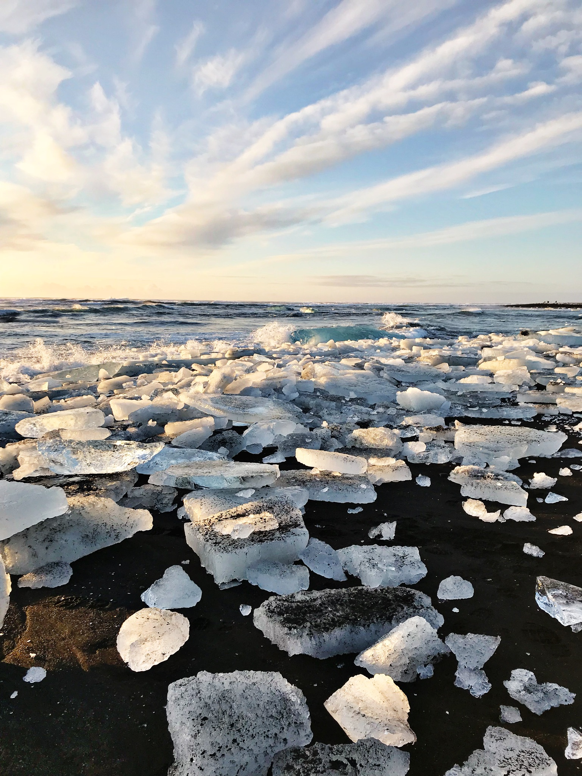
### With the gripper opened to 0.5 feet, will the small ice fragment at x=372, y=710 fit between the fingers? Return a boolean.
false

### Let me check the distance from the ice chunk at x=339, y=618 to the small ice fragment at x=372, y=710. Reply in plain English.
Around 1.3 feet, point to point.

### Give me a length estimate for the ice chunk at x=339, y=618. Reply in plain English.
Maybe 2.3 feet.

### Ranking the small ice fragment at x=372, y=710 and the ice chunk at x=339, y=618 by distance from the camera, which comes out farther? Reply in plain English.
The ice chunk lies farther out.

